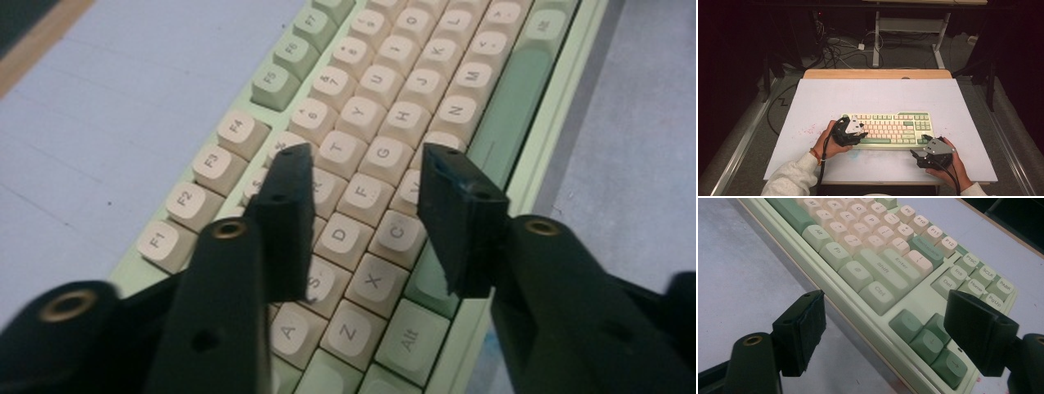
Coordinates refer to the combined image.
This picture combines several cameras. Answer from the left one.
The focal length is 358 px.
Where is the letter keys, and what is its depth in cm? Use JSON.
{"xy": [362, 193], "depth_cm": 13.7}
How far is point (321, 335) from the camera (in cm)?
12.2
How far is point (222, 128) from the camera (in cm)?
15.6
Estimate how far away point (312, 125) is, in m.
0.15
